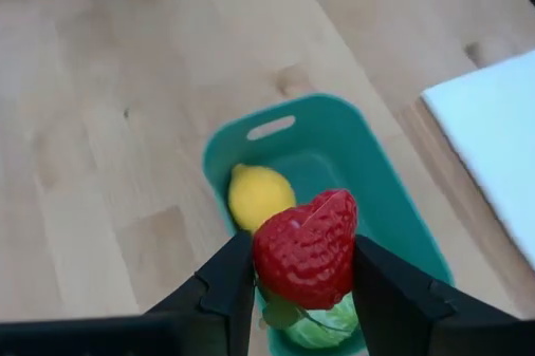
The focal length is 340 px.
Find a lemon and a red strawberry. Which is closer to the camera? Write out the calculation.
Lemon: pixel (261, 195), depth ≈ 21.3 cm
Red strawberry: pixel (303, 239), depth ≈ 9.2 cm
Compare the depths: 9.2 < 21.3
Closer: red strawberry
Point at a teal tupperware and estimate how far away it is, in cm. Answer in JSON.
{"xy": [325, 153], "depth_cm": 25.9}
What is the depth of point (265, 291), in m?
0.096
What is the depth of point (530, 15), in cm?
31.5
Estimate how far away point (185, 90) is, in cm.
28.6
